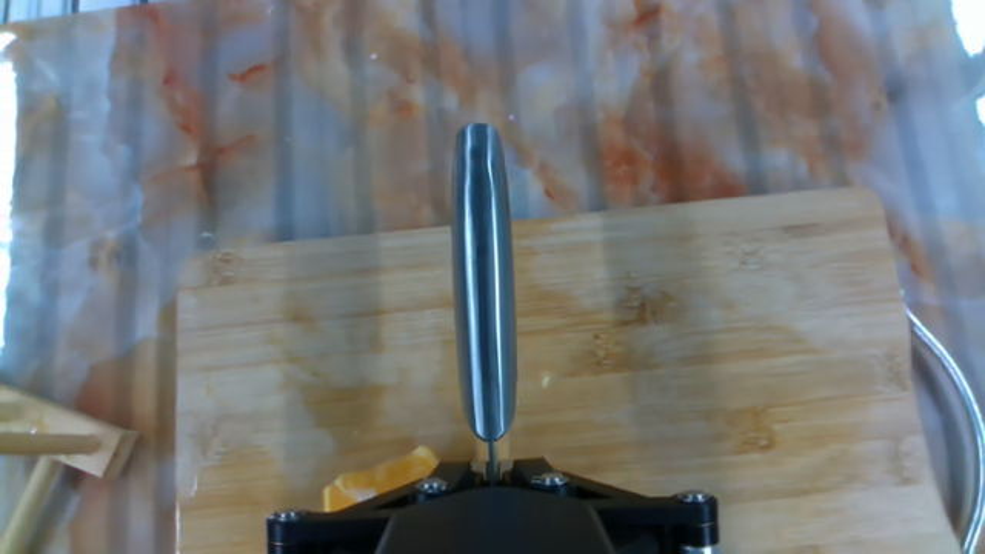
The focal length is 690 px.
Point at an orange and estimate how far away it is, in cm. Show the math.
Position in the image: (357, 485)
Edge pixels: (324, 498), (436, 455)
Span in the image = sqrt((436 - 324)^2 + (498 - 455)^2) = 120 px
Physical span ≈ 5.0 cm
Distance from the camera = focal length * physical span / span in the image = 690 * 5.0 / 120 = 28.8 cm
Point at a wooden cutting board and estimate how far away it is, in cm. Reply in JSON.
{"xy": [713, 323], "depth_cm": 31.6}
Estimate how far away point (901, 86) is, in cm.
35.8
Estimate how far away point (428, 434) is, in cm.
30.9
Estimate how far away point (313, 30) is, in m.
0.377
